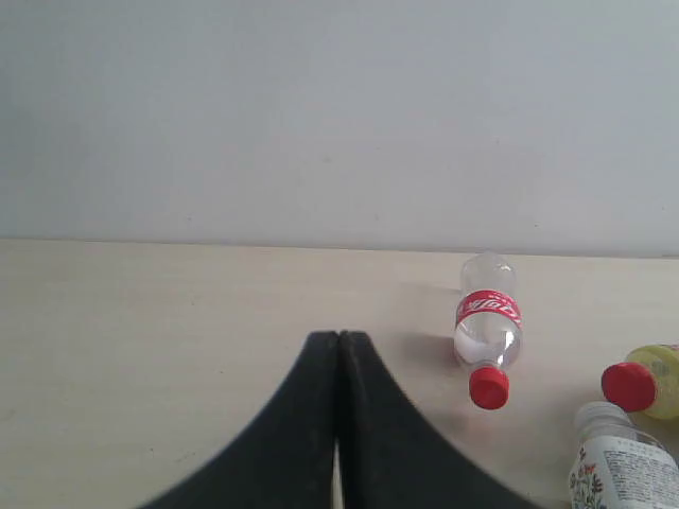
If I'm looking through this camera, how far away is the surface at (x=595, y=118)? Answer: It's roughly 72.7 cm from the lens.
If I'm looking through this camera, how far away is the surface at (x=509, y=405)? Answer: It's roughly 46.7 cm from the lens.
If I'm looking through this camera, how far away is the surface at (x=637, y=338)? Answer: It's roughly 59.8 cm from the lens.
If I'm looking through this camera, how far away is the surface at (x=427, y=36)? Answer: It's roughly 64.6 cm from the lens.
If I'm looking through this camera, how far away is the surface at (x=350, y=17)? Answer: It's roughly 62.4 cm from the lens.
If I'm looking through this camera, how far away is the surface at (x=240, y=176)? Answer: It's roughly 69.3 cm from the lens.
